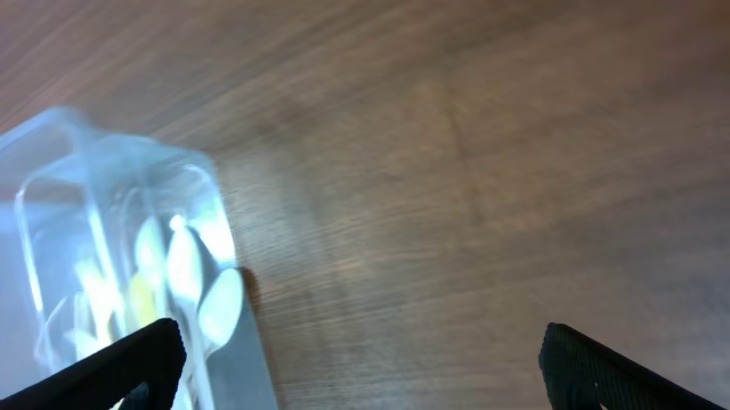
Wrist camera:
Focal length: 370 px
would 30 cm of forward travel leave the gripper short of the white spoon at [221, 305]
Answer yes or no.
no
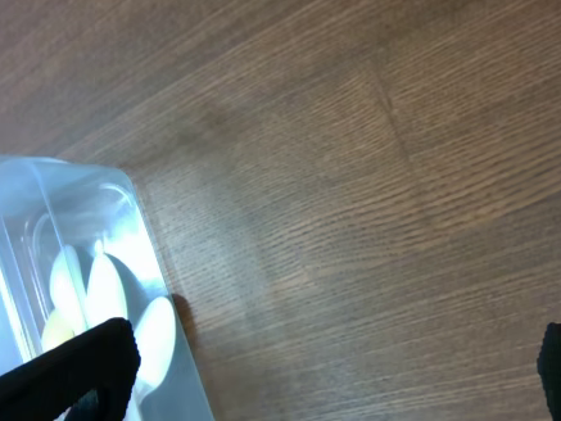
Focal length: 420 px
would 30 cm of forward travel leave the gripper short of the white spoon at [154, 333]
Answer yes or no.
no
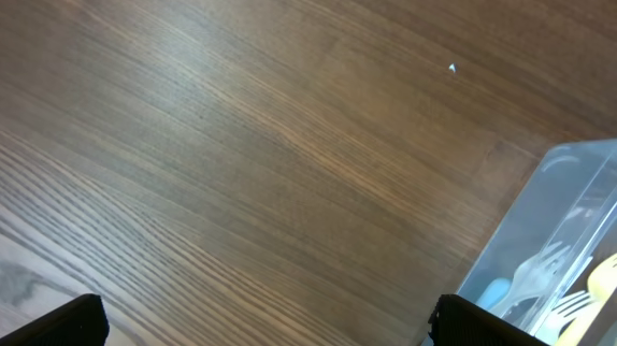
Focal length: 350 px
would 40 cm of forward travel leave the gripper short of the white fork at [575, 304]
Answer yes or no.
no
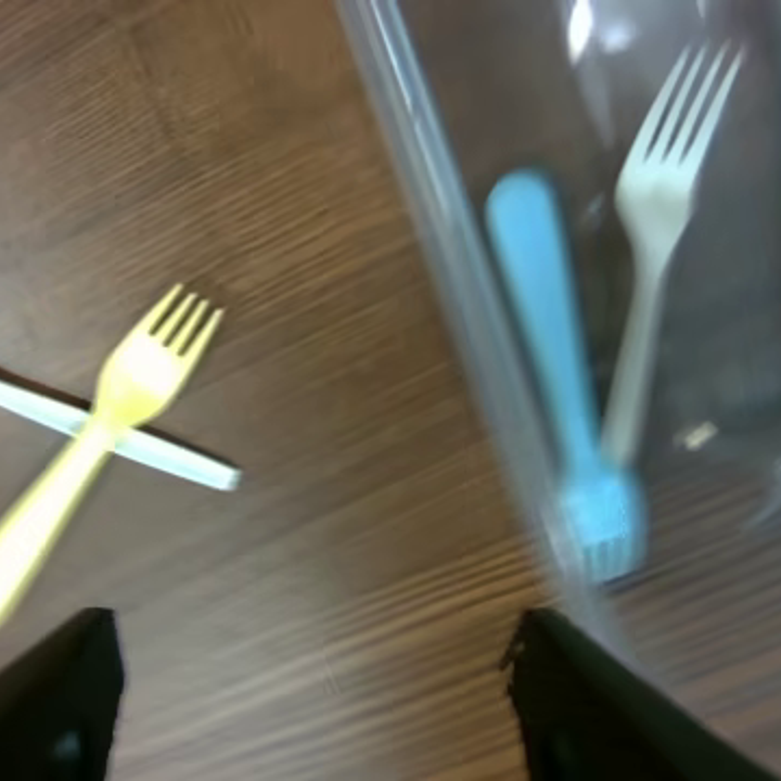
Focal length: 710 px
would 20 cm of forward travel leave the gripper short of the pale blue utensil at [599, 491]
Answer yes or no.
no
